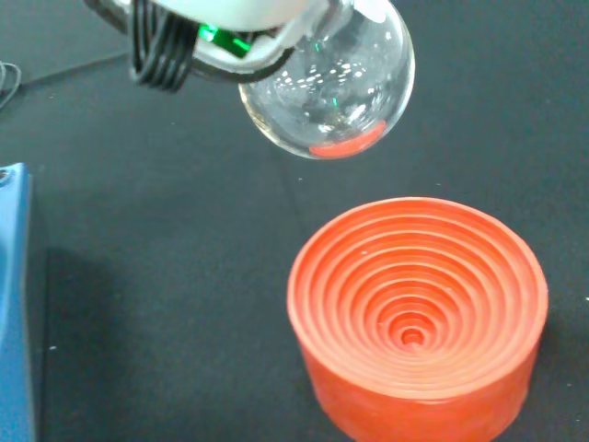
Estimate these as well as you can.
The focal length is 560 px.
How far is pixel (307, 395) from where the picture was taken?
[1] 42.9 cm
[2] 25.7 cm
[2]
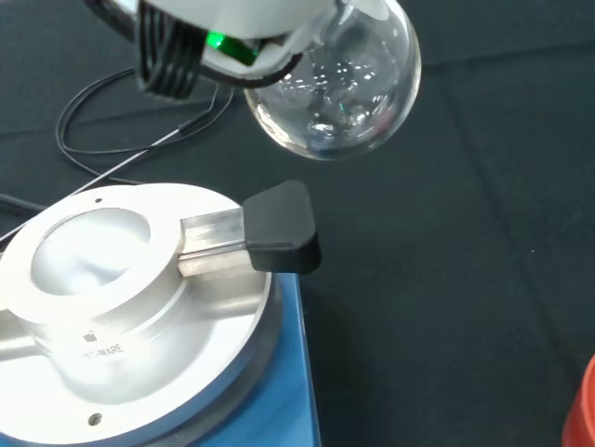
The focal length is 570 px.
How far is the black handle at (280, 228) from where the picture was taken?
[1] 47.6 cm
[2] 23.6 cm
[2]
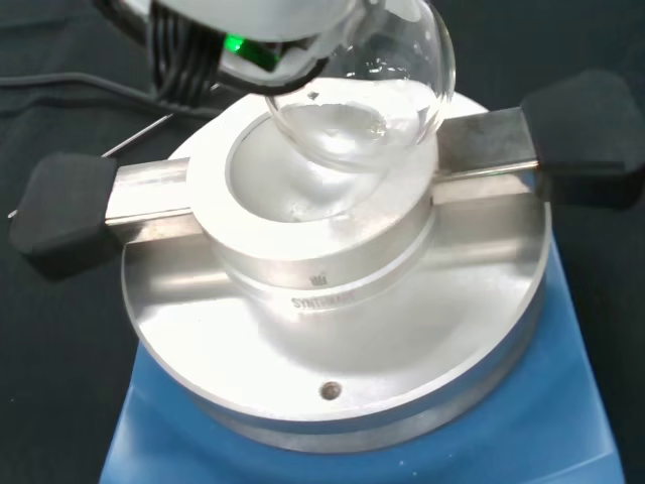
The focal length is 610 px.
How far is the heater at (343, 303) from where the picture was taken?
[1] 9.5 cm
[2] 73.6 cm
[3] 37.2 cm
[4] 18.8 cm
[4]
